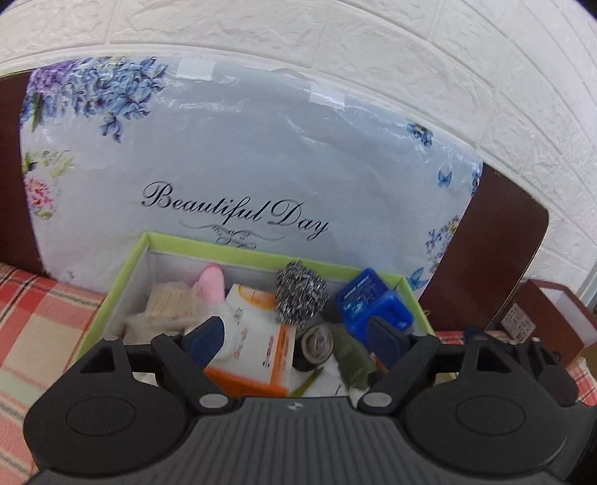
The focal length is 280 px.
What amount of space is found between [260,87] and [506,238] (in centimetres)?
35.0

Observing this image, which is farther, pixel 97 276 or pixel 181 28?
pixel 97 276

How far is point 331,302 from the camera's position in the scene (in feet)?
0.96

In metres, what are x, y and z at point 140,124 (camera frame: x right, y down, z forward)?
(-0.126, -0.104, 0.184)

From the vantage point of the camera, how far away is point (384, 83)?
0.21 metres

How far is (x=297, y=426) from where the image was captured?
0.05 metres

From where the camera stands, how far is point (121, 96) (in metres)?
0.17

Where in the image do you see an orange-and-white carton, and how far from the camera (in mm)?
(258, 336), 203 mm

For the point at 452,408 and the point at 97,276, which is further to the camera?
the point at 97,276

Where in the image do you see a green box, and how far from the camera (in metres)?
(123, 276), 0.191 metres

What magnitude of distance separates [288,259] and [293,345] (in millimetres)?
90

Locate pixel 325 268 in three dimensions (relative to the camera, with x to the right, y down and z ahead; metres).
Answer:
(0.031, 0.016, 0.278)

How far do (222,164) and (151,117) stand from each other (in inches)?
2.91

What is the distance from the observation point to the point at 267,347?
0.20m

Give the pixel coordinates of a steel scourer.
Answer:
[300,295]

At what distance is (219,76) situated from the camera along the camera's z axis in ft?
0.58

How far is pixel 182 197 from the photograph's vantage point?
225 millimetres

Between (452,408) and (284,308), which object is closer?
(452,408)

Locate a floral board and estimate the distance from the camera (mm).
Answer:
(261, 157), 215 mm

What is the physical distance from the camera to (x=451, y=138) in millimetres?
237

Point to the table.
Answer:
(34, 310)

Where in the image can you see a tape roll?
(317, 341)

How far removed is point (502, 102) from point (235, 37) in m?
0.29
